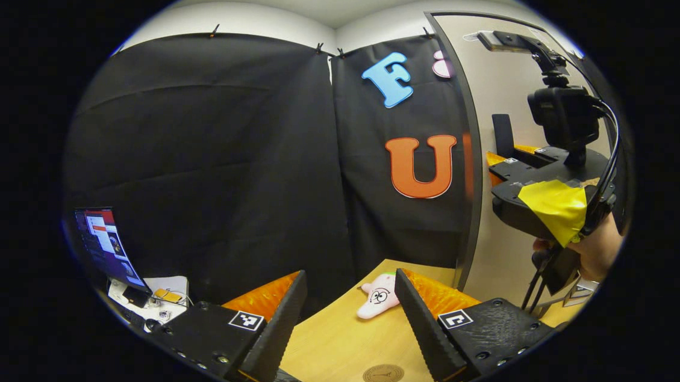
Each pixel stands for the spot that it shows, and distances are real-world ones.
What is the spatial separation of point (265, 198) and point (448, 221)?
0.761 meters

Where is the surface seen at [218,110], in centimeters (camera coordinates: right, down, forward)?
(-45.6, -33.2, 54.9)

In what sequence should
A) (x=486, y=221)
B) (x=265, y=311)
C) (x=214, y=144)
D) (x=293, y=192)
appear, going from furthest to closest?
(x=293, y=192) → (x=214, y=144) → (x=486, y=221) → (x=265, y=311)

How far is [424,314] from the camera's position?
2.99 inches

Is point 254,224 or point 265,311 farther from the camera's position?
point 254,224

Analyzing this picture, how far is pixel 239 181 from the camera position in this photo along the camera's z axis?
0.641 m

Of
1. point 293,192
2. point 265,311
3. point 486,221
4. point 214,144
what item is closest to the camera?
point 265,311

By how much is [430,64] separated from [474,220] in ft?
2.700

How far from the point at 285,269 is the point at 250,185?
439 mm

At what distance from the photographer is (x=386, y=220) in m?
0.904

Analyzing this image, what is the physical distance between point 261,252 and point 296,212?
248mm

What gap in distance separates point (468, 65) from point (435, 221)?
2.358 ft

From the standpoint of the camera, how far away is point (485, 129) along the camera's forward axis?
8.62 inches

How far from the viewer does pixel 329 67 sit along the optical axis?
855 mm

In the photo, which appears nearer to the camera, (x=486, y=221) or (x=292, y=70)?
(x=486, y=221)

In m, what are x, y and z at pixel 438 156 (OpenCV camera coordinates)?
(0.403, -0.163, 0.704)

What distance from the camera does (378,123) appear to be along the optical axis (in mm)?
831

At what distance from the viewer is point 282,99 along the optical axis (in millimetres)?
708

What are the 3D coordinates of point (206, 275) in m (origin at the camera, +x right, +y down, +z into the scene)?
(-0.529, 0.372, 0.552)

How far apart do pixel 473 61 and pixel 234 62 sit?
828 mm

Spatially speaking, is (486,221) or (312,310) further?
(312,310)

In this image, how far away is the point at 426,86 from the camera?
665 mm

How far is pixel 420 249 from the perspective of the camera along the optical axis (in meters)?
0.827
